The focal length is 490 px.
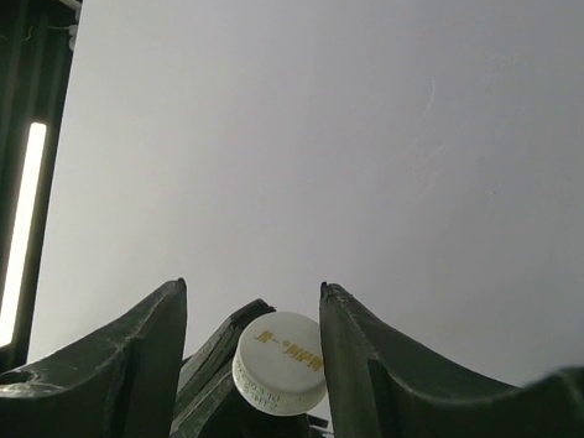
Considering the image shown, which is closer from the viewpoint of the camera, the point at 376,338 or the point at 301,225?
the point at 376,338

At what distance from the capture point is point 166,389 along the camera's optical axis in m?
0.120

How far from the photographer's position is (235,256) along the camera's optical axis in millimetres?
831

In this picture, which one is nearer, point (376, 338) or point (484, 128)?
point (376, 338)

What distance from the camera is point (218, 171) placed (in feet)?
2.719

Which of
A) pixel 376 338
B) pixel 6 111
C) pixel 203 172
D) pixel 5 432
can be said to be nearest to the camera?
pixel 5 432

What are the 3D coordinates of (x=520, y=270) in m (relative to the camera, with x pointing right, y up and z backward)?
(0.345, -0.078, -0.753)

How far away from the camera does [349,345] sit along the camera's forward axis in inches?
3.95

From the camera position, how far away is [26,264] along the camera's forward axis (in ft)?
7.592

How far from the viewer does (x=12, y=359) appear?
7.645 feet

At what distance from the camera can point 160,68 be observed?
0.839 m

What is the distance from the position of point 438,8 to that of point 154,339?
0.781 m

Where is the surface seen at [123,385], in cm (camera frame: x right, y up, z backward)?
(-2.8, -2.8, -7.9)

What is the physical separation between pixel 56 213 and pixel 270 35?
1.669 feet

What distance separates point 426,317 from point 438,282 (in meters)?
0.059

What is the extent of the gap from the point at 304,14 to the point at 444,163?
1.072 ft

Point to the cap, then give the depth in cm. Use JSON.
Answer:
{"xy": [281, 358], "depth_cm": 14.0}

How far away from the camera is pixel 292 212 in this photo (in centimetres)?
81.0
